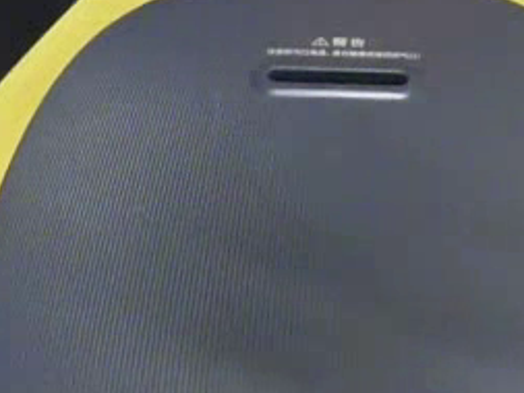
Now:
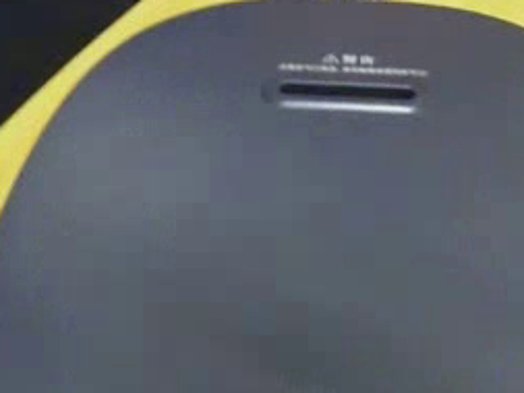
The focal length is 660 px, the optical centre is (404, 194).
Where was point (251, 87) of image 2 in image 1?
[240, 74]
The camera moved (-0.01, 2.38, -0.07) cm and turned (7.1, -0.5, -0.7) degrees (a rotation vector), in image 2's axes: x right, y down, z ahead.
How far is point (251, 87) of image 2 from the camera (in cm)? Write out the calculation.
In image 1: (240, 74)
Lens distortion: too large to triangulate
Depth by eye ≈ 21.2 cm
